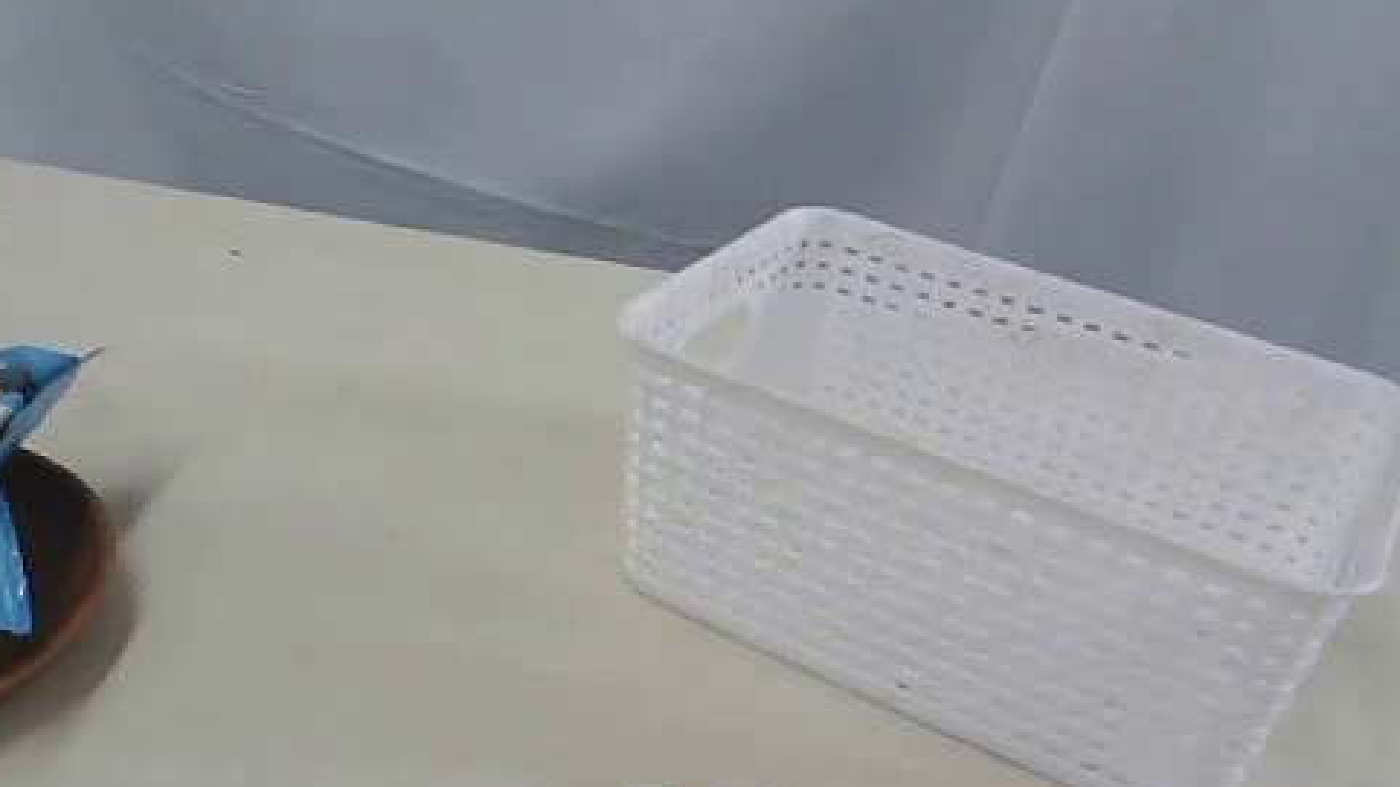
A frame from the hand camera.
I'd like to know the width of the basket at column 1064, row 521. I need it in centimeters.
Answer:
19.2 cm wide.
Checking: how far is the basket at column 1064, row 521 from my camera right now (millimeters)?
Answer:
Maybe 360 mm.
